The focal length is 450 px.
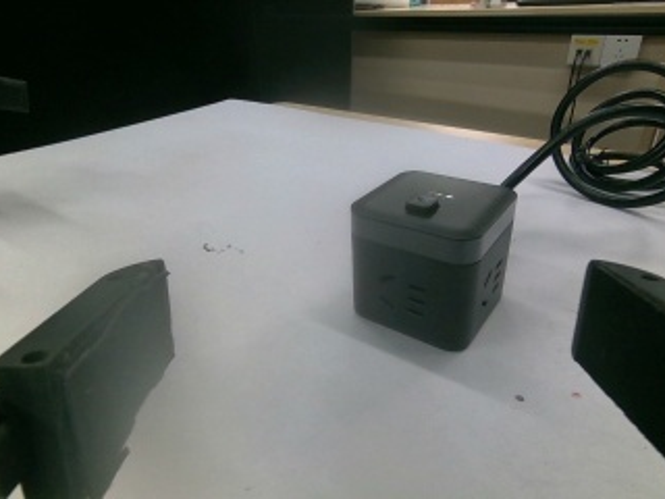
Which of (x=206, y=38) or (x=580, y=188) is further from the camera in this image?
(x=206, y=38)

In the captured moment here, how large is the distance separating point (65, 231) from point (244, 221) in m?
0.13

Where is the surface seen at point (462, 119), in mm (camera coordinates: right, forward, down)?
(445, 1546, -445)

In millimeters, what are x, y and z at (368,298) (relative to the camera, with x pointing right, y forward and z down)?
(17, 209, 23)

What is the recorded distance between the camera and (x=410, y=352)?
0.20 meters

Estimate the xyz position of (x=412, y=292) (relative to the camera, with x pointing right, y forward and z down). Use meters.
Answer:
(0.034, 0.192, 0.018)

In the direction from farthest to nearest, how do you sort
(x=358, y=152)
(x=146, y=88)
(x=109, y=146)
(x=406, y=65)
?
(x=406, y=65), (x=146, y=88), (x=109, y=146), (x=358, y=152)

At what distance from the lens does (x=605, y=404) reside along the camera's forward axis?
0.17m

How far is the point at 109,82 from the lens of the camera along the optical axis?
0.83 meters

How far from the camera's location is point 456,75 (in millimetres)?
1500

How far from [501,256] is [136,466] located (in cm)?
16.9

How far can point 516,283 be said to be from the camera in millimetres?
238

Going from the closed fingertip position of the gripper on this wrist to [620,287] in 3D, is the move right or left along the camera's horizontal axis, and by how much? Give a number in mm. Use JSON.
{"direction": "right", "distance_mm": 44}

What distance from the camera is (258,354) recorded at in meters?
0.20

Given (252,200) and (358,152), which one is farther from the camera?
(358,152)

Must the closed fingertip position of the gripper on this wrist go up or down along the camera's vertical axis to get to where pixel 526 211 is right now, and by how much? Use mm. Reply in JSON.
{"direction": "up", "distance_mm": 35}

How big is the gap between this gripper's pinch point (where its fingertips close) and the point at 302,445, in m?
0.08

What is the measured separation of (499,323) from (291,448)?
0.369ft

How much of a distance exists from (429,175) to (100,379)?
18.6 centimetres

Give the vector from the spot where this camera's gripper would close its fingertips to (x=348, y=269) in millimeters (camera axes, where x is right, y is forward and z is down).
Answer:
(1, 146, 3)

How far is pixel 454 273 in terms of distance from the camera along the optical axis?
0.578 feet

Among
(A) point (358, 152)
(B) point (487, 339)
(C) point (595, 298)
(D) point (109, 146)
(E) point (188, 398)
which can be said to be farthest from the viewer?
(D) point (109, 146)

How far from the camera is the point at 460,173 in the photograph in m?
0.38

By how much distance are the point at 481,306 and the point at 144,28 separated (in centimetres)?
90.2

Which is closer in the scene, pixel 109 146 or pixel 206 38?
pixel 109 146

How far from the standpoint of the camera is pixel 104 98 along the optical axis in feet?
2.74

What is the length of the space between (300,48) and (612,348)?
1.23 meters
